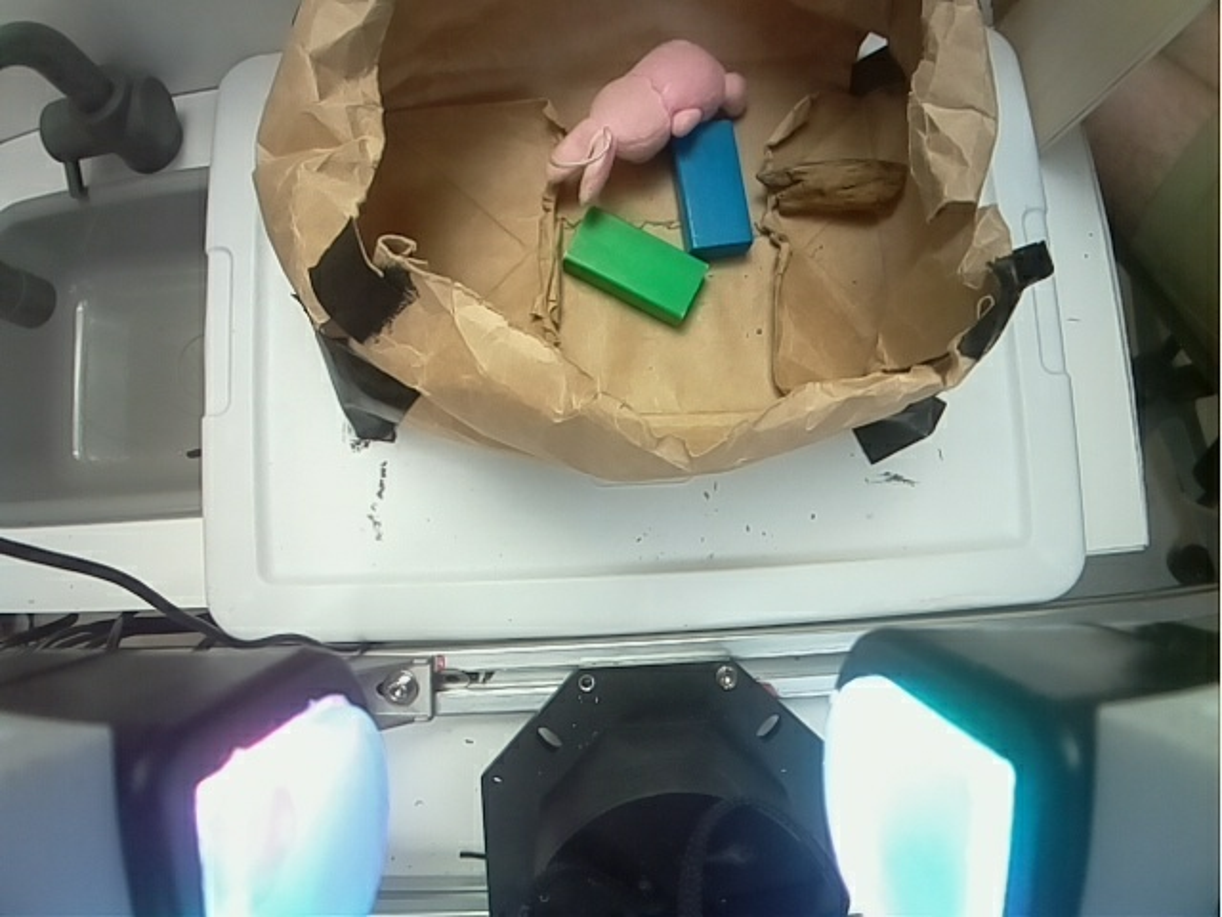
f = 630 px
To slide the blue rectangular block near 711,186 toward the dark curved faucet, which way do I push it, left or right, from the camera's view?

Left

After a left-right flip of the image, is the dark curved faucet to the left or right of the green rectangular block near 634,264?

Right

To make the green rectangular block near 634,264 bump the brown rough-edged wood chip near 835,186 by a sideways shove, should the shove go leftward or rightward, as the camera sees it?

Rightward

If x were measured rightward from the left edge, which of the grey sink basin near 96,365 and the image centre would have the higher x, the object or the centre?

The centre

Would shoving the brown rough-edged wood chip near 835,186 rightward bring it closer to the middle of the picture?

No

